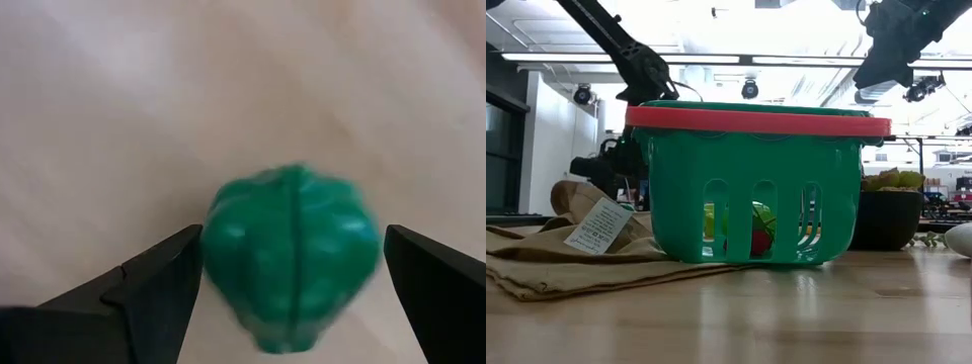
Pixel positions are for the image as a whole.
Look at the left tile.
the dark green pepper at x=290, y=252 observed depth (cm) = 8.2
